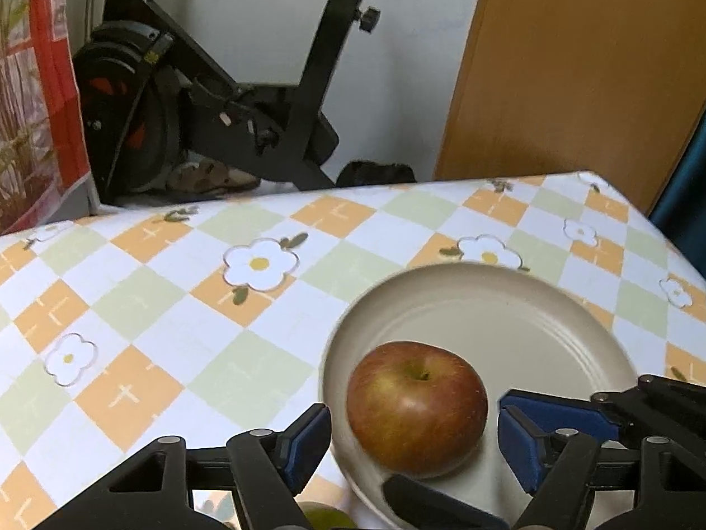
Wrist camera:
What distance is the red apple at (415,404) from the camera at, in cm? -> Depth: 16.7 cm.
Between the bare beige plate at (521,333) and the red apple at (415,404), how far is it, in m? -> Roughly 0.128 m in a straight line.
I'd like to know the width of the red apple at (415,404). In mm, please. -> About 62 mm.
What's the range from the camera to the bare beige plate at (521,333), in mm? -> Roughly 270 mm.
